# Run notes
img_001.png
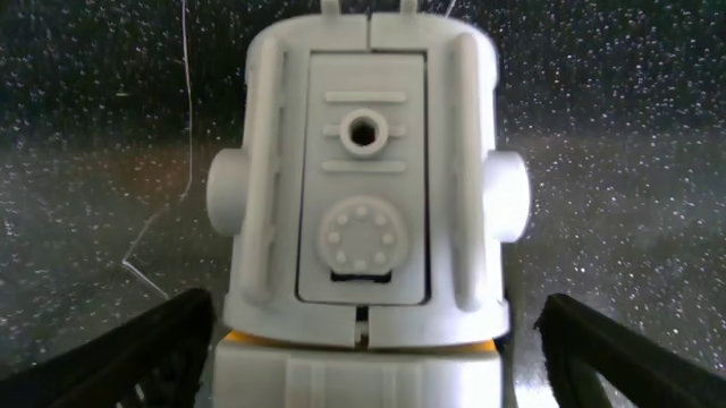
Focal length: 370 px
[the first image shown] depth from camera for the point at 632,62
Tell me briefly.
Roughly 12.7 centimeters from the viewpoint.
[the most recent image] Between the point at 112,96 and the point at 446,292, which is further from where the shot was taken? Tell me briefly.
The point at 112,96 is farther.
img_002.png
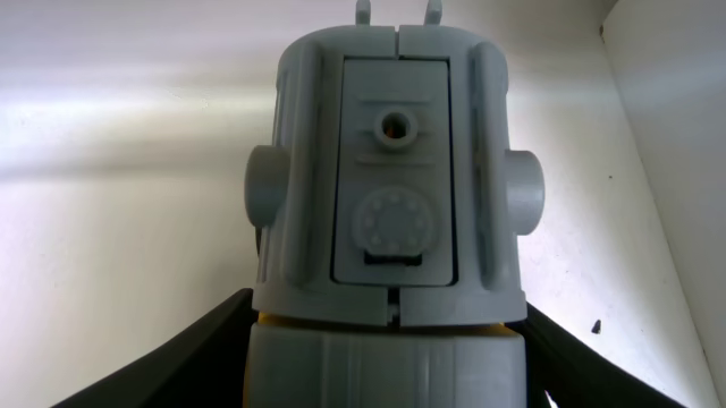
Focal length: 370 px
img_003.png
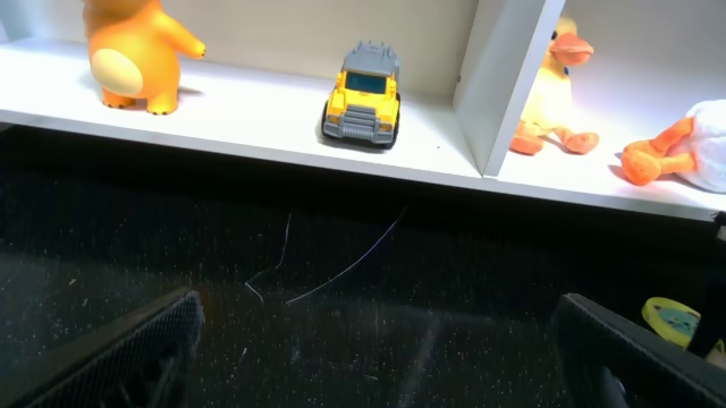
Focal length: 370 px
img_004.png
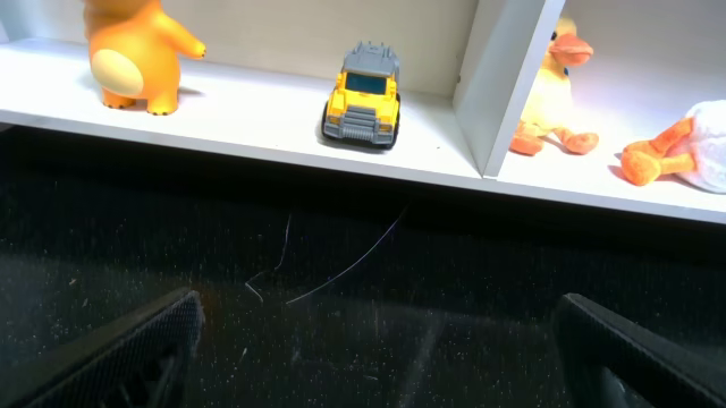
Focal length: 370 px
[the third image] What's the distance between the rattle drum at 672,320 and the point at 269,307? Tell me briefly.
It's about 34.4 centimeters.
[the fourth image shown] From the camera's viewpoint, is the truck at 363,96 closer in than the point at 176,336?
no
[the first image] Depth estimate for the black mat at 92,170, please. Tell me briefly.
Estimated at 12.3 centimeters.
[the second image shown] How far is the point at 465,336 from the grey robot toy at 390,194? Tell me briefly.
Straight line: 3.0 centimeters.
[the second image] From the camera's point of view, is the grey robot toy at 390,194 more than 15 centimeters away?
no
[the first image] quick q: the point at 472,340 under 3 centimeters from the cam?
no
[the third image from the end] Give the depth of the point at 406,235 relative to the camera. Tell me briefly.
The camera is 6.9 centimeters from the point at 406,235.
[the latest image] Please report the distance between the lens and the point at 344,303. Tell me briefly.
It's about 29.6 centimeters away.
